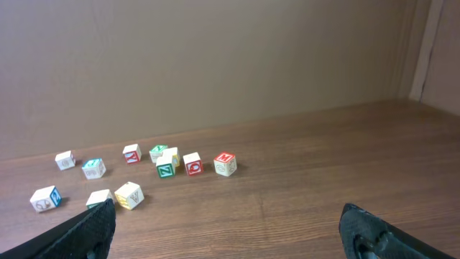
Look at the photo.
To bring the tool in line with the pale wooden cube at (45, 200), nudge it left.
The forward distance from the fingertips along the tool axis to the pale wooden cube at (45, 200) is 0.24 meters.
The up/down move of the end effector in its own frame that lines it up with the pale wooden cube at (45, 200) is 0.21 meters down.
